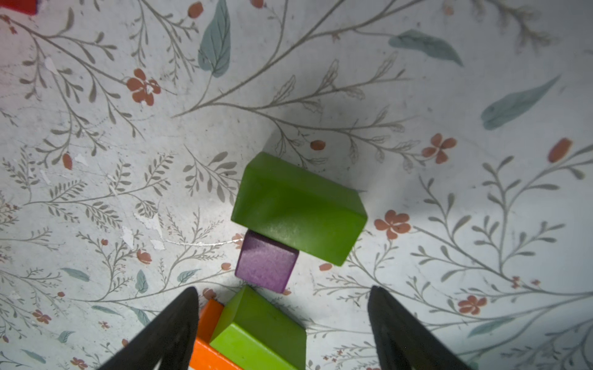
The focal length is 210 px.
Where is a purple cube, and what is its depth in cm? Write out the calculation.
Location: (264, 270)
Edge pixels: (240, 253), (291, 273)
Span in the image = sqrt((291 - 240)^2 + (273 - 253)^2) = 55 px
Physical span ≈ 2.9 cm
Depth = focal length * physical span / span in the image = 210 * 2.9 / 55 = 11.1 cm
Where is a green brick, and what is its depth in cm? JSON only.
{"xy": [298, 208], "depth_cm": 9.7}
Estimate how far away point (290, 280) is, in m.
0.149
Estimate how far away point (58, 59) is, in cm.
11.9
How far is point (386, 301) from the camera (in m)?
0.088
